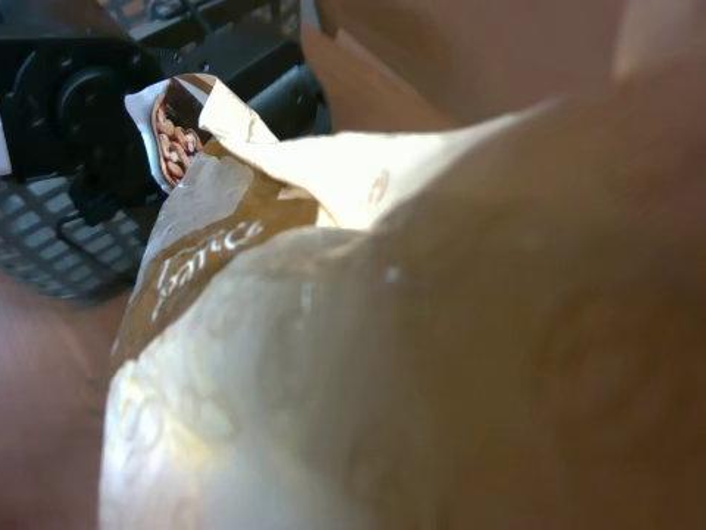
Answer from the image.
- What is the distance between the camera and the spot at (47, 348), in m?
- Roughly 0.501 meters from the viewpoint.
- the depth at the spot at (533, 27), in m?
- Around 0.507 meters.
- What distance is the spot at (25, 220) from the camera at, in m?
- 0.380 meters.
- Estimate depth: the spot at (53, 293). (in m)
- The spot at (53, 293) sits about 0.472 meters away.
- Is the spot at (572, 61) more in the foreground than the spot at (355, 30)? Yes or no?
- yes
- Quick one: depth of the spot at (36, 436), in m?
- Depth: 0.447 meters.
